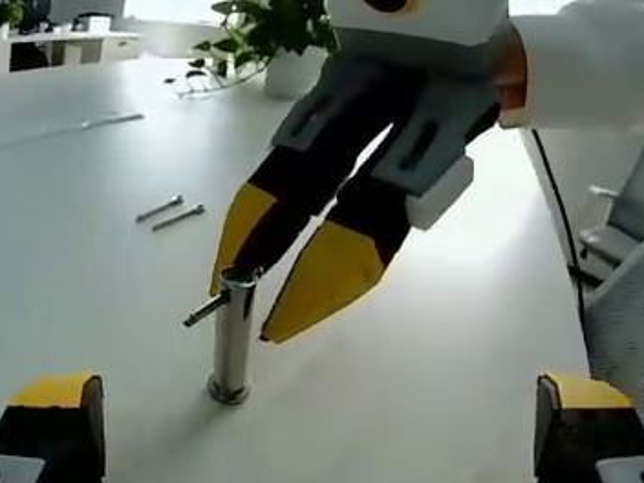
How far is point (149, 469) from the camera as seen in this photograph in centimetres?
11.5

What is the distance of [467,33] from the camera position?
122 mm

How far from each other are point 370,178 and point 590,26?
16.6cm

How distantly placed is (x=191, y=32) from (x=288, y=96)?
283.9 centimetres

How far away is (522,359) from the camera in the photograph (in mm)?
214

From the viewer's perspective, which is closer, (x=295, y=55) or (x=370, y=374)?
(x=370, y=374)

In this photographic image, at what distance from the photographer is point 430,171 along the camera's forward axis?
0.446 feet

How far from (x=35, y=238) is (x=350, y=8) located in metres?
0.234

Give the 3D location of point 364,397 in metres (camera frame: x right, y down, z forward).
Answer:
(0.020, 0.074, 0.172)

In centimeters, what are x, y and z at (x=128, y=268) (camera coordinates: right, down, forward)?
(-11.5, 1.7, 21.2)

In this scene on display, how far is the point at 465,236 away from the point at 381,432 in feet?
0.822

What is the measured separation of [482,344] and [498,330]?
2.5cm

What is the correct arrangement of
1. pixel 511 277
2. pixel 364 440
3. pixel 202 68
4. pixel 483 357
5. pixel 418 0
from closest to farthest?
pixel 418 0 < pixel 364 440 < pixel 483 357 < pixel 511 277 < pixel 202 68

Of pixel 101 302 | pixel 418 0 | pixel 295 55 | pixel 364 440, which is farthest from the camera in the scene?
pixel 295 55

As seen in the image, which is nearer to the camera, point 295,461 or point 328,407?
point 295,461

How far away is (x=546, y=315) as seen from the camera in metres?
0.264

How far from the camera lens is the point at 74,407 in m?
0.077

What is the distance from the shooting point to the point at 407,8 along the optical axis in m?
0.124

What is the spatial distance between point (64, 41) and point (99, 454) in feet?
12.427

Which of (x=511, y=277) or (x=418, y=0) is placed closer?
(x=418, y=0)

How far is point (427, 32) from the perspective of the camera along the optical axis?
0.427 feet

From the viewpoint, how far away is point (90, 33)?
2.470m

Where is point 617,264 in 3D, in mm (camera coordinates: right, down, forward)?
(1192, 117, 1235)
